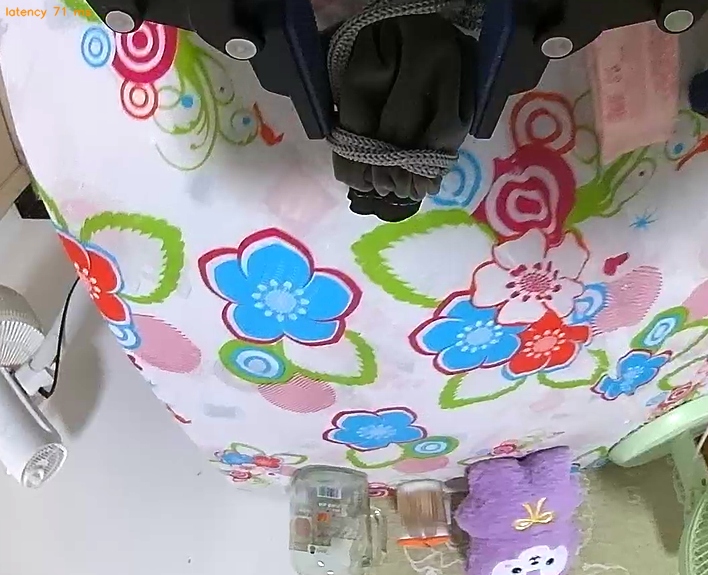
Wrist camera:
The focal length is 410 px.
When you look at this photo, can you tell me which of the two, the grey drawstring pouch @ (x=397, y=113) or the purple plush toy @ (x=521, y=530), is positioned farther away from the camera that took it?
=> The purple plush toy
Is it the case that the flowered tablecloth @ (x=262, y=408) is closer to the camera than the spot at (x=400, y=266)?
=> No
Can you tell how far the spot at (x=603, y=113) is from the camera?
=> 124 mm
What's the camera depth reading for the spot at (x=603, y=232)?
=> 175 mm
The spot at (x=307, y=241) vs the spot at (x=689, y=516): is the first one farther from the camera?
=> No
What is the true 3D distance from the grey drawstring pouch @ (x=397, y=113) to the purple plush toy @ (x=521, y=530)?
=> 430 mm
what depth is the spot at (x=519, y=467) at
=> 389 mm
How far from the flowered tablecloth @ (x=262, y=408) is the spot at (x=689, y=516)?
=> 457 mm
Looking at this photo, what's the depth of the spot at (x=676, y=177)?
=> 149 mm
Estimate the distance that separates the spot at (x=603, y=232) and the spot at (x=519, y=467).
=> 313 mm
